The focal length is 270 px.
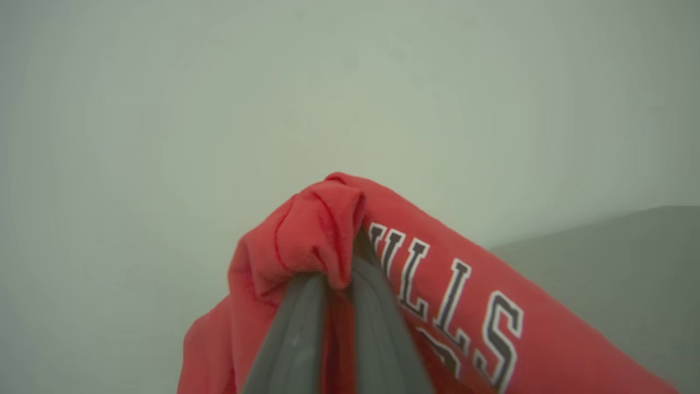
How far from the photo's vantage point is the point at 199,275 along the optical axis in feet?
1.61

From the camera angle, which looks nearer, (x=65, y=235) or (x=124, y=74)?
(x=124, y=74)

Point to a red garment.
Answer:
(464, 306)

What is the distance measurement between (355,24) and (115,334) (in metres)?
0.70

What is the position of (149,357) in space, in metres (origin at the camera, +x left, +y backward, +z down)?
(0.422, -0.536, 0.293)

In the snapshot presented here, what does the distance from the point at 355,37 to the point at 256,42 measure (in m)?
0.15

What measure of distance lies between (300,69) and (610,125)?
0.62 m

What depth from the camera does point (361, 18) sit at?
1.279 feet

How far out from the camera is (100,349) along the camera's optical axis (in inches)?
19.88

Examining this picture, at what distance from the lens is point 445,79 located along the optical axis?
1.467ft

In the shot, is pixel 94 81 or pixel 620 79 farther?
pixel 620 79

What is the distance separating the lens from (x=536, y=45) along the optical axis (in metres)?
0.43

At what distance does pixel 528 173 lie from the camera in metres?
0.55

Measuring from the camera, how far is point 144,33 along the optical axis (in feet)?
1.12

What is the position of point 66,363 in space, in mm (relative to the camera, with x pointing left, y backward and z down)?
(579, -499, 296)

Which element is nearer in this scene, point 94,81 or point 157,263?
point 94,81

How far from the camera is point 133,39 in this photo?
34.1cm

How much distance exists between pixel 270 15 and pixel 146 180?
31.0 centimetres
